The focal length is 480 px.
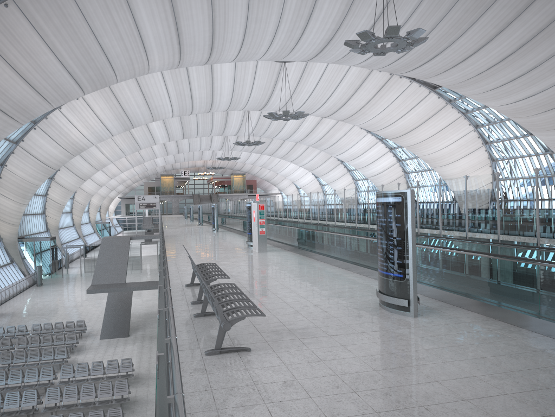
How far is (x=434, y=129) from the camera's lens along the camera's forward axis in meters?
50.3

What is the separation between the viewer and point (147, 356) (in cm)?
2182

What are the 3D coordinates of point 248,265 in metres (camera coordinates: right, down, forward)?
(-0.84, 1.63, 13.87)

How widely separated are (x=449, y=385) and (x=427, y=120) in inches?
1899

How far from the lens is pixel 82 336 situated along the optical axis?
2553 centimetres

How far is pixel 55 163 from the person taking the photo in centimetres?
4422

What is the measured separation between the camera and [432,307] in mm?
7730

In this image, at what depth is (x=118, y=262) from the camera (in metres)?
26.9

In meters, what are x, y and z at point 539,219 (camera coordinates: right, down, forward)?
(4.42, 0.19, 8.10)

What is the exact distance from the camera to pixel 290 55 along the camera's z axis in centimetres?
3317

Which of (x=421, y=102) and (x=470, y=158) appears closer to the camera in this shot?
(x=421, y=102)

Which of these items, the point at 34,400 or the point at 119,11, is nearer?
the point at 34,400

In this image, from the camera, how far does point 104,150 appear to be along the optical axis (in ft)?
197

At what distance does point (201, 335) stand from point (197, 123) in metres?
57.9

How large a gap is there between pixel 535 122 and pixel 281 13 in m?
22.9

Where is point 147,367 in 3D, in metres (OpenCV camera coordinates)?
(-5.51, 6.71, 20.33)

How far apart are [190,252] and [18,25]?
13951 millimetres

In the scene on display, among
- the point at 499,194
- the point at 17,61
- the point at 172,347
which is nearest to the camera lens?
the point at 172,347

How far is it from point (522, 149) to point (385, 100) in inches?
551

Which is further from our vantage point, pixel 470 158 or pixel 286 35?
pixel 470 158

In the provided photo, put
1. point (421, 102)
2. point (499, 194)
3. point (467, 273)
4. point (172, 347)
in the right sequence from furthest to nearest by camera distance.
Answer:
point (421, 102) > point (499, 194) > point (467, 273) > point (172, 347)

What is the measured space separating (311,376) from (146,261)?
59206 mm

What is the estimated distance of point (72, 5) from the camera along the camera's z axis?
22.7m
